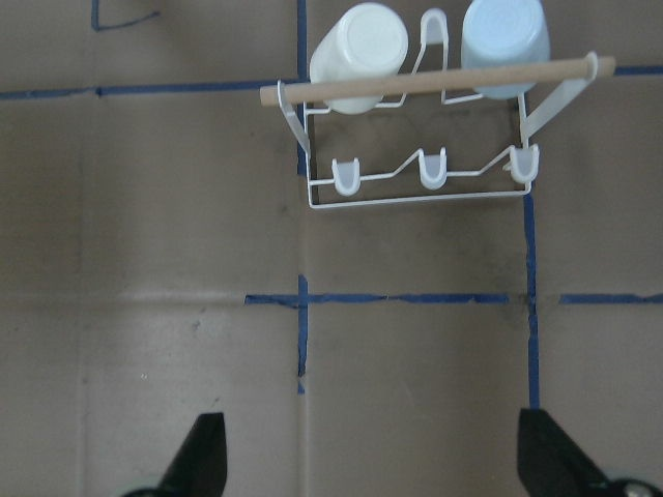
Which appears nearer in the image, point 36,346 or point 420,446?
point 420,446

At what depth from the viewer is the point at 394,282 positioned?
51.0 centimetres

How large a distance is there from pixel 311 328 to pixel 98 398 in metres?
0.25

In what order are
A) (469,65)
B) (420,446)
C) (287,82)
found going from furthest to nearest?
1. (287,82)
2. (420,446)
3. (469,65)

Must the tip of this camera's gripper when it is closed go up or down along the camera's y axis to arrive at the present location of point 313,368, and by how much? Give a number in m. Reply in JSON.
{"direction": "down", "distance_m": 0.070}

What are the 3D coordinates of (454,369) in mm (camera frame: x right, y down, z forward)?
(125, 125, 500)

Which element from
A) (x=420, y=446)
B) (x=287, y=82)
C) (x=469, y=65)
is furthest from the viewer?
(x=287, y=82)

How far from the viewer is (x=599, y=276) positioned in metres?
0.49

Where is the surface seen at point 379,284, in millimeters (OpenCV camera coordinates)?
(49, 38, 511)

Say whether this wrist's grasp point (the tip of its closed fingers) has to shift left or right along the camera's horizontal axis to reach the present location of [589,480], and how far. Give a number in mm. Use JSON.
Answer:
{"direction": "right", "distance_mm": 47}

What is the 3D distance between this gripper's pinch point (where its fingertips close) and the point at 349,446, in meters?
0.38

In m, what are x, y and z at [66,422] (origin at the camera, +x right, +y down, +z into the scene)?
(-0.296, 0.194, 0.532)

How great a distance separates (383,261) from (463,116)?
17.6 centimetres

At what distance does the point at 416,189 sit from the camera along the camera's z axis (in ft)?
1.68

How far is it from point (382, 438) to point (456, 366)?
10.8 cm

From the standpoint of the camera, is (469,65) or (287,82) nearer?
(469,65)

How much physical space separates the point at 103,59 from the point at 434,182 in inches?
16.72

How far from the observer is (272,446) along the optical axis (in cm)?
51.2

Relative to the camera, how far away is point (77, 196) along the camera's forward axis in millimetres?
544

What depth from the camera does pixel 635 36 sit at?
0.50m

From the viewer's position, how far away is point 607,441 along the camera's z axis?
1.586ft

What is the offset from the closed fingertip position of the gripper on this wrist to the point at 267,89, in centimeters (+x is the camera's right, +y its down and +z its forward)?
(-6.0, -17.4, 19.2)

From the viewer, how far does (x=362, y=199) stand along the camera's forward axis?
517 mm

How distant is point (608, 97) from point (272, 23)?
368 mm

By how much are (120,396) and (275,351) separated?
0.587 feet

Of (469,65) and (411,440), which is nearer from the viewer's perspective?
(469,65)

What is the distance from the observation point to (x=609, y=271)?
1.614ft
